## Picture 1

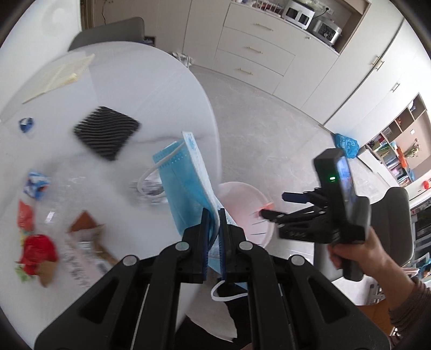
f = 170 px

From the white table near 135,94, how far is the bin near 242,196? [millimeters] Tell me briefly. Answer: ~486 mm
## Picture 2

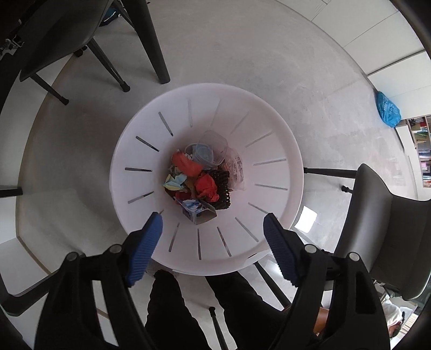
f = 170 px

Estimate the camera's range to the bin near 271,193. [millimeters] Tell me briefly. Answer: 267 mm from the camera.
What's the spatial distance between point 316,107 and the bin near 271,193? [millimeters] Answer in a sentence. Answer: It's about 890 mm.
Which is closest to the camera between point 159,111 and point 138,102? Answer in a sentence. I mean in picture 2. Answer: It looks like point 159,111 is nearer.
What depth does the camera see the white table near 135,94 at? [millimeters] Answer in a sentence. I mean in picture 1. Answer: It's about 341 mm away.
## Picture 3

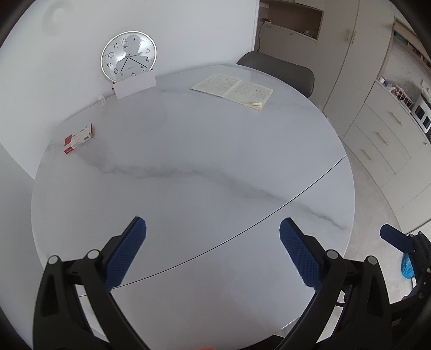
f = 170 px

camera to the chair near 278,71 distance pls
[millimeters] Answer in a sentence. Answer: The chair near 278,71 sits about 758 mm away.
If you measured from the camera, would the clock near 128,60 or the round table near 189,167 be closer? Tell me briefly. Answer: Looks like the round table.
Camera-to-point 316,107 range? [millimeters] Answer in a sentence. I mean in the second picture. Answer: The camera is 814 mm from point 316,107.
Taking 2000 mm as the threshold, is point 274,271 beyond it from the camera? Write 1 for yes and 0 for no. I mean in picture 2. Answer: 0
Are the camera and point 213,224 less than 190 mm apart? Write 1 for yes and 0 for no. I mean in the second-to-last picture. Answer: 0
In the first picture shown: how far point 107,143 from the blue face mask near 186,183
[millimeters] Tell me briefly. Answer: 220 mm
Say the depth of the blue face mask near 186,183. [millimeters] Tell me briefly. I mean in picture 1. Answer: Close to 123 mm.
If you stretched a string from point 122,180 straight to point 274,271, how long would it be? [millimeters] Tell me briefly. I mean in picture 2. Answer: approx 949 mm
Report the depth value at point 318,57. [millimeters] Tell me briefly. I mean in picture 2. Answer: Around 826 mm.
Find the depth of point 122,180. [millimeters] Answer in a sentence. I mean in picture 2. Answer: I'd estimate 198 mm.
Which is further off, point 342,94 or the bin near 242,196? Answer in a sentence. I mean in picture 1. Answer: Point 342,94 is the farther one.
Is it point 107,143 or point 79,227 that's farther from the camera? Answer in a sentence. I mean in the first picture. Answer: Point 107,143 is further.
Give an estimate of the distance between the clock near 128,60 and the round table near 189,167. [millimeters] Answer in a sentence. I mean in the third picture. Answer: They're about 583 mm apart.
